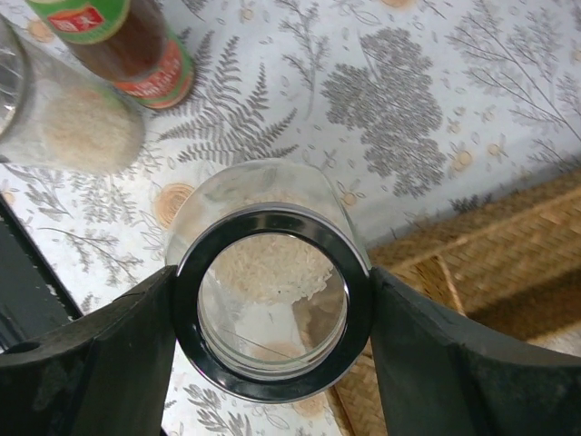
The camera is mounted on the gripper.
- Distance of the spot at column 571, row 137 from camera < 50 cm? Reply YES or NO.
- YES.
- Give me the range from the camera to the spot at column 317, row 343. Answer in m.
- I'd estimate 0.132 m.
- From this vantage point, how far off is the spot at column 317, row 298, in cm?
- 13.2 cm.
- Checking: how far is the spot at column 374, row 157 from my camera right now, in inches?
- Maybe 12.2 in.
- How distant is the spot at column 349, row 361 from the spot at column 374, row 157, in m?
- Approximately 0.211 m.
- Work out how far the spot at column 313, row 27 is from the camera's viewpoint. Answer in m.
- It's about 0.303 m away.
